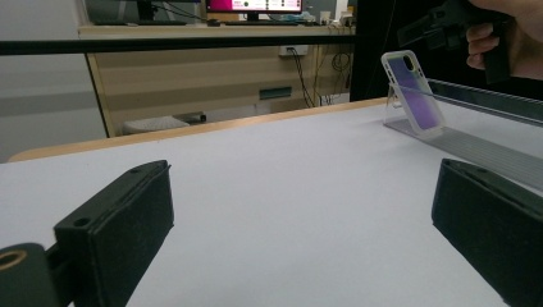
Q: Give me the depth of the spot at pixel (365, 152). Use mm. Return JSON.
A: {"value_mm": 384}
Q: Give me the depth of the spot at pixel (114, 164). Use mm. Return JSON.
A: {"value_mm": 348}
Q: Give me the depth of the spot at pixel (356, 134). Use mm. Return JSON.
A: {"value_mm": 442}
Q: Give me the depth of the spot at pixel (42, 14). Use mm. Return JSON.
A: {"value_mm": 1031}
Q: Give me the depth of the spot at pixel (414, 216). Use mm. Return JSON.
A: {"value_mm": 259}
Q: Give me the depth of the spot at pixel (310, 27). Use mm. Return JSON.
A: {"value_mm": 1558}
